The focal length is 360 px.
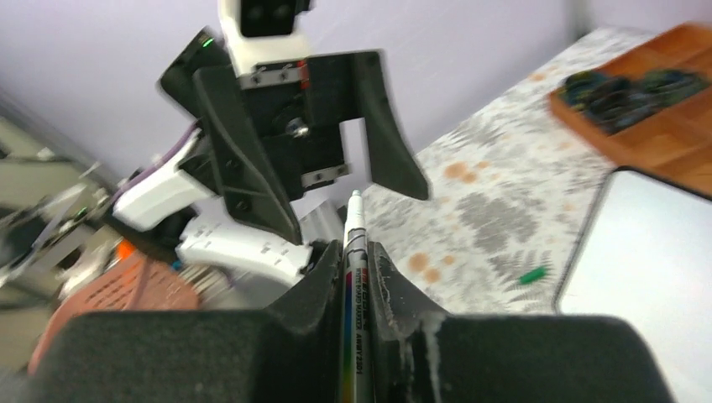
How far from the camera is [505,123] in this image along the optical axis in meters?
0.76

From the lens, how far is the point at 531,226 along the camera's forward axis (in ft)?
1.91

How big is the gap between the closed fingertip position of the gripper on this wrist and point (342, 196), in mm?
745

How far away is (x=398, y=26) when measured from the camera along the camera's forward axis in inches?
28.27

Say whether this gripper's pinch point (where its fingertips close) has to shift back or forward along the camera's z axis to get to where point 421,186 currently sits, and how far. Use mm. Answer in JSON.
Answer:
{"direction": "forward", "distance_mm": 93}

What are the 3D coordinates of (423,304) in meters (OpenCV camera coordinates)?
(0.015, 0.023, 0.084)

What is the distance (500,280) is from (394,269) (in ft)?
1.62

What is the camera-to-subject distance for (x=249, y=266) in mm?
547

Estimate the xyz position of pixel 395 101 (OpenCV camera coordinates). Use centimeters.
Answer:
(8.1, -23.2, 80.8)

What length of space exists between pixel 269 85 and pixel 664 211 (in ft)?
1.20

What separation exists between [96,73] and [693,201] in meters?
0.80

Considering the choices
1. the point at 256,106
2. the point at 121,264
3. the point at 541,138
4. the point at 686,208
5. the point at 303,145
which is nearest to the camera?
the point at 256,106

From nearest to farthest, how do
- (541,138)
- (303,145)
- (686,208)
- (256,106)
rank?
1. (256,106)
2. (303,145)
3. (686,208)
4. (541,138)

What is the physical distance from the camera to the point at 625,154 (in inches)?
21.03

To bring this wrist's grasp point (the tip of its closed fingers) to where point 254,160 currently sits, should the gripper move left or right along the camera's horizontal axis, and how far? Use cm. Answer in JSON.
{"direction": "left", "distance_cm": 6.2}

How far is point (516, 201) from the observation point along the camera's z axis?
2.054ft

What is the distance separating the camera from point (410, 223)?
0.71m

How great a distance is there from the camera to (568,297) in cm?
44.1

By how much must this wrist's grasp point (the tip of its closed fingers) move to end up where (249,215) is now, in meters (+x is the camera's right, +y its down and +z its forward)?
(-0.073, -0.012, 0.096)

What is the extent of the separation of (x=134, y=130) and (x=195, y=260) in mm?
291

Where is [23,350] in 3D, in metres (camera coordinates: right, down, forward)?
(-1.845, 0.797, 1.978)

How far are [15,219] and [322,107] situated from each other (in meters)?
0.62

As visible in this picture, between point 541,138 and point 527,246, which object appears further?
point 541,138

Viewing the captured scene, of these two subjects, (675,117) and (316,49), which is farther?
(316,49)

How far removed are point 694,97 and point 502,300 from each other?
41.6 cm

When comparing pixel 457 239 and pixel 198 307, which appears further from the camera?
pixel 198 307

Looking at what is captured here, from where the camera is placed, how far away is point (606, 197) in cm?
37.7
